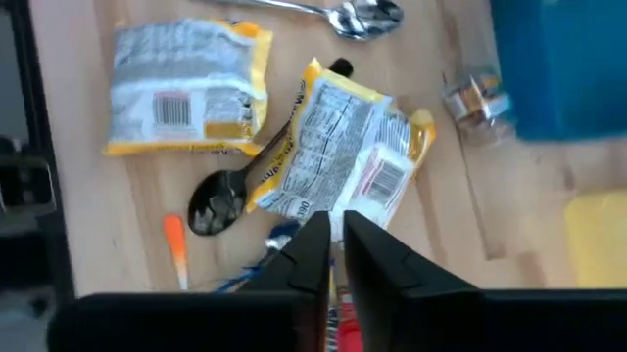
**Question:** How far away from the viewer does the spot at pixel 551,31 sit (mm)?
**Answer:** about 276 millimetres

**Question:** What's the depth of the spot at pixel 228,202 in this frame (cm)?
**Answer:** about 27.1 centimetres

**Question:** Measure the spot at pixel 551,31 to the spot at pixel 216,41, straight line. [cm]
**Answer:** about 28.8 centimetres

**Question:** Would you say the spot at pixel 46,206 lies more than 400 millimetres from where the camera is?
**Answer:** no

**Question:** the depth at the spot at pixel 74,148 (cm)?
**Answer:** about 29.3 centimetres

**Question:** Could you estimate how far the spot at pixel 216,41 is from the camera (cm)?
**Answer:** about 25.6 centimetres

